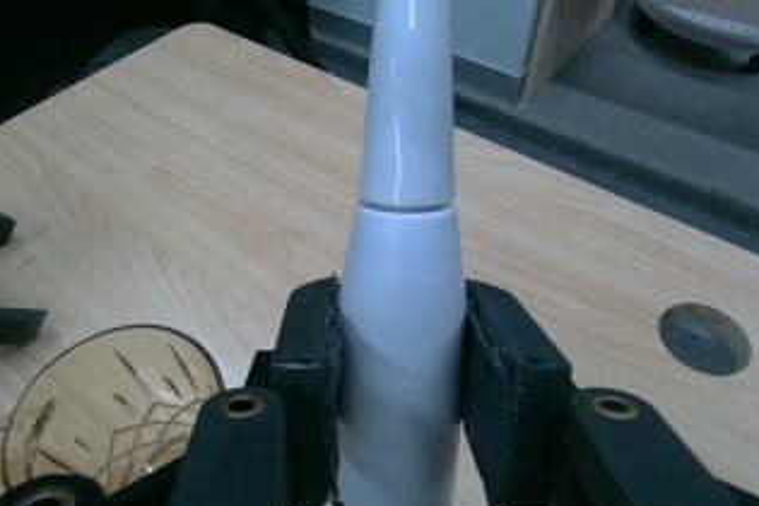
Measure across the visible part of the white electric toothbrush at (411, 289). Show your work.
Physical size ≈ 2.2 cm
Endpoints: (340, 288), (466, 290)
Size in the image = √((466 − 340)² + (290 − 288)²) = 126 px
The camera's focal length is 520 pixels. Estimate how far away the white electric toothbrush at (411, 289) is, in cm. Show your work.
Depth = focal length × physical size / size in the image = 520 × 2.2 / 126 = 9.1 cm
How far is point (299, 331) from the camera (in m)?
0.085
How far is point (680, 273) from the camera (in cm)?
33.1
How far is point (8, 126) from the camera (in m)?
0.453
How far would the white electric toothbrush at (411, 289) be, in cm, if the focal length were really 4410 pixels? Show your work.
Depth = focal length × physical size / size in the image = 4410 × 2.2 / 126 = 77.0 cm
